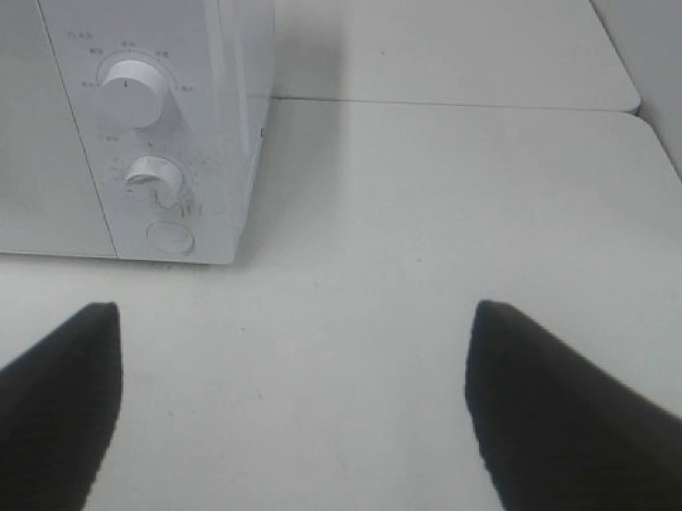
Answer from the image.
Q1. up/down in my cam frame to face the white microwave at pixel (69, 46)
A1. Move up in the image.

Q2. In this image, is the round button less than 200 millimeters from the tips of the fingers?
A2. no

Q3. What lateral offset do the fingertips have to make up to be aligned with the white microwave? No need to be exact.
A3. Estimate: 123 millimeters to the left.

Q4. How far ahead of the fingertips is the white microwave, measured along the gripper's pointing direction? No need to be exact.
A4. Approx. 268 millimeters.

